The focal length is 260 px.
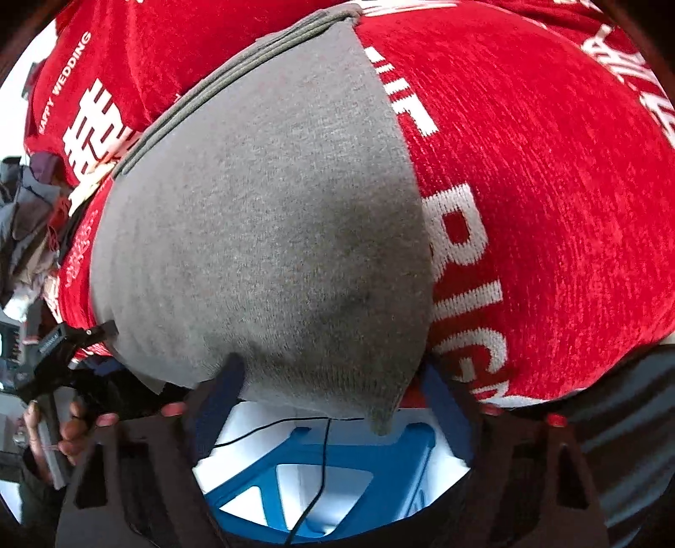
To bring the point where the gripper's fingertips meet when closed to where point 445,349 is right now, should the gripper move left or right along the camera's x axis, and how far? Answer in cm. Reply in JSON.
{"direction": "right", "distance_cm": 4.6}

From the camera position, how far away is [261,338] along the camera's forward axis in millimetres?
129

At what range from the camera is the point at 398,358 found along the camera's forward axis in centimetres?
10.2

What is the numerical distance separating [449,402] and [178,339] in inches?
6.82

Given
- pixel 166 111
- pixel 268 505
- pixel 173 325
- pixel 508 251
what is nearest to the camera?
pixel 508 251

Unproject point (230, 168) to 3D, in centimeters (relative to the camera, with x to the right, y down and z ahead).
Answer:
(-6.1, -7.2, 13.7)

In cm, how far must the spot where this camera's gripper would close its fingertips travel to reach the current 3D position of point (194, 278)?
9.8

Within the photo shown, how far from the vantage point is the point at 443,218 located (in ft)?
0.29

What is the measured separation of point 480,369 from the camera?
9.4 centimetres

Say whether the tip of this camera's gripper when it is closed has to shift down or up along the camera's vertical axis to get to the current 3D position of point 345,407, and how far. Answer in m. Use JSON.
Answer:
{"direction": "down", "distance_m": 0.022}

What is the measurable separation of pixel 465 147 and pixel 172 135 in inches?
11.04

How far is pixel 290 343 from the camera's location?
12.3 cm

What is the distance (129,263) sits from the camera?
0.612 feet

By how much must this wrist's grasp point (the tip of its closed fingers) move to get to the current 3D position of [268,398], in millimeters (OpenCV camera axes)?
(-38, 29, 12)

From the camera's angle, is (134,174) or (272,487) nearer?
(134,174)

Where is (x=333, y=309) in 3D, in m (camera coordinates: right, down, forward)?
(0.001, 0.010, 0.113)

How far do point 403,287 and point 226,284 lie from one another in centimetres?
9.3

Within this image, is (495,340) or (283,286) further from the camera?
(283,286)

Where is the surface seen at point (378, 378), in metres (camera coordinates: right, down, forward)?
(0.020, 0.039, 0.107)

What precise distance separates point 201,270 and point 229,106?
13.9 cm

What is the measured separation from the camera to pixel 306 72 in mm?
131

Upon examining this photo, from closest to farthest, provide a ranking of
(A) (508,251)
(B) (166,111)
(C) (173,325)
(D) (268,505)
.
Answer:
(A) (508,251) < (C) (173,325) < (B) (166,111) < (D) (268,505)

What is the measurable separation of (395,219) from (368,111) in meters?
0.06

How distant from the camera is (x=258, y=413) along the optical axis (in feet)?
1.91

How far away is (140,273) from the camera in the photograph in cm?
17.8

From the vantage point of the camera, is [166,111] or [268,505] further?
[268,505]
